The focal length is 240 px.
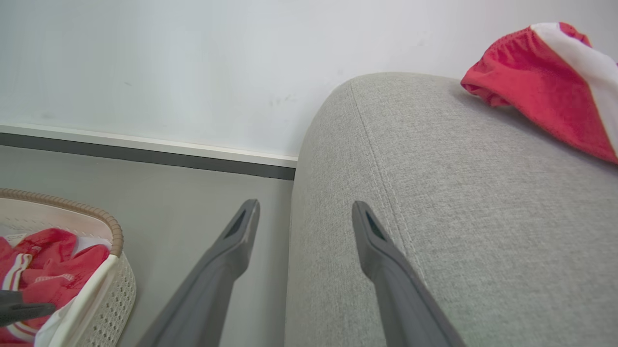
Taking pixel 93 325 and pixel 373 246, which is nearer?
pixel 373 246

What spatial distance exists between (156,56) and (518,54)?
506 millimetres

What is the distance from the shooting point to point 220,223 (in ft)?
1.581

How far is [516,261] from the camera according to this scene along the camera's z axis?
0.341 feet

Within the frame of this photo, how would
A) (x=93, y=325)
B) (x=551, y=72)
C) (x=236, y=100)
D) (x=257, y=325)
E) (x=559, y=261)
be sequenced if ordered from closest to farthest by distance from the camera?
(x=559, y=261), (x=551, y=72), (x=93, y=325), (x=257, y=325), (x=236, y=100)

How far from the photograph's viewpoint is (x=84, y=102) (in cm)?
45.3

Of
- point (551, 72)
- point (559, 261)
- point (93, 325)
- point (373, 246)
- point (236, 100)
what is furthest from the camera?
point (236, 100)

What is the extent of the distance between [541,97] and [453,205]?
0.130 meters

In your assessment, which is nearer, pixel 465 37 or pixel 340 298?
pixel 340 298

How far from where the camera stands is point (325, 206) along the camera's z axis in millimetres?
189

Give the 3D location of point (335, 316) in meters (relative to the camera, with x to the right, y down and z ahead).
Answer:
(0.016, 0.070, 0.130)

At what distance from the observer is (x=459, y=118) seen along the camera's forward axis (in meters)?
0.190

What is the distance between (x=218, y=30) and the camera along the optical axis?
377 millimetres

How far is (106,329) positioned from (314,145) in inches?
13.37

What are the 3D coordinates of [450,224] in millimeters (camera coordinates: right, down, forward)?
(76, 17, 123)

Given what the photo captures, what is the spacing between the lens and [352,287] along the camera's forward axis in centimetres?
12.9

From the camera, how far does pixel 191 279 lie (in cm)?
6.8

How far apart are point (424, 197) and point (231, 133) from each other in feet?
1.520

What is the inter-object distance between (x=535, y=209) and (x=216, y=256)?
0.161 m

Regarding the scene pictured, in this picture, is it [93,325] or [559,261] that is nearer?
[559,261]

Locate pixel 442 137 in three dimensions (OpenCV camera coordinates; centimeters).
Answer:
(10.1, -4.2, 17.4)

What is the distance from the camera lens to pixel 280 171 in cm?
58.5

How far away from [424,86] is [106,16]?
488mm
